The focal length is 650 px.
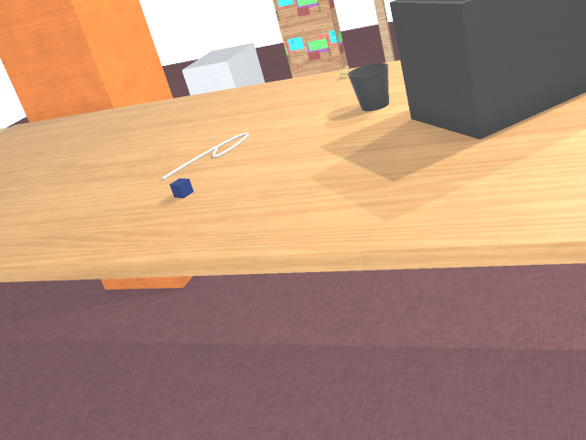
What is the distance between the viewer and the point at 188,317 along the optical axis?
7.012 feet

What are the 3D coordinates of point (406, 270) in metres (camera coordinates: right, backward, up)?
(0.359, -2.050, -0.161)

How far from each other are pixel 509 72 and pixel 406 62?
0.649 feet

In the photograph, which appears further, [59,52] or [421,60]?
[59,52]

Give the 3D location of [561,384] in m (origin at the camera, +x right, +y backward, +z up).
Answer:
(0.610, -1.467, -0.373)

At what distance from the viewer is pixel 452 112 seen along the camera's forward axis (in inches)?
43.35

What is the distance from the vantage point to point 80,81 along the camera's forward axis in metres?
2.02

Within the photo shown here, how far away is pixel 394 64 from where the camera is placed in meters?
1.62

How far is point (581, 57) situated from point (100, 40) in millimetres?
1433

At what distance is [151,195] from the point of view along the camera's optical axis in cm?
122.7

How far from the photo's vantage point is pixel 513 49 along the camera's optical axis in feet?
3.39

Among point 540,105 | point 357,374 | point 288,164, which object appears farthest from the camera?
point 357,374

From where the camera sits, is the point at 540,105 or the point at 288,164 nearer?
the point at 540,105

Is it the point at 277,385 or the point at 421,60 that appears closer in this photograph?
the point at 421,60

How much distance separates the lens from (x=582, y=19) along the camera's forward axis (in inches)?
42.30

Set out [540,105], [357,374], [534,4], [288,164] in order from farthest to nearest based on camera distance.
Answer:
[357,374] → [288,164] → [540,105] → [534,4]

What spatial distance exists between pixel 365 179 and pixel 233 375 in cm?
95.5

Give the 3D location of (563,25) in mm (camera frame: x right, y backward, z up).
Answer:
(444, -1061, 319)

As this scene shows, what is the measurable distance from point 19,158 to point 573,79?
1.39 metres

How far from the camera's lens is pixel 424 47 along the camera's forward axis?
43.29 inches

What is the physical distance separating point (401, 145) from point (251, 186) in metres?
0.27

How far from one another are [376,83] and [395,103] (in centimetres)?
6.8

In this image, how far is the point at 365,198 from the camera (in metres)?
0.97
